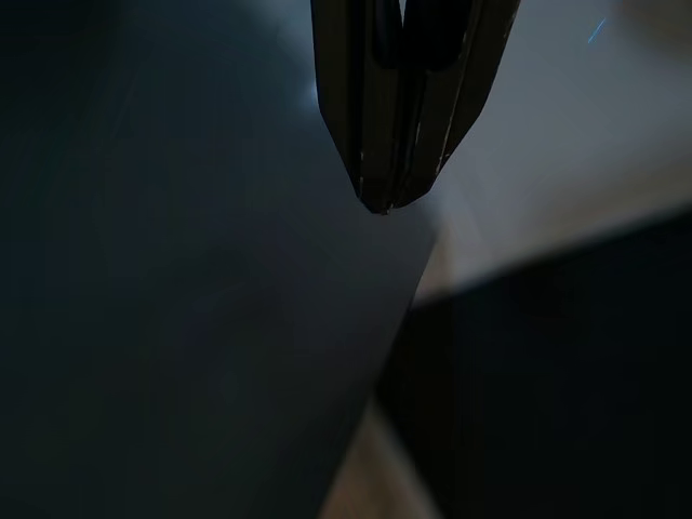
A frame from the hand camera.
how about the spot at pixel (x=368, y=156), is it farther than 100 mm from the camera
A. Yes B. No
B
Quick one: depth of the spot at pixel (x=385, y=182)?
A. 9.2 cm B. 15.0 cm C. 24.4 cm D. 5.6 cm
A
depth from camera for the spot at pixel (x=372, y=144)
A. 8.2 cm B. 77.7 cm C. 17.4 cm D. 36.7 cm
A
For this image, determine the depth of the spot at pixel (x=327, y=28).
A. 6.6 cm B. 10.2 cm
A
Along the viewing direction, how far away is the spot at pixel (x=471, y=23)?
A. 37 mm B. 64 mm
B
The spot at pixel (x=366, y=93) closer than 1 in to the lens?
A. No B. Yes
A
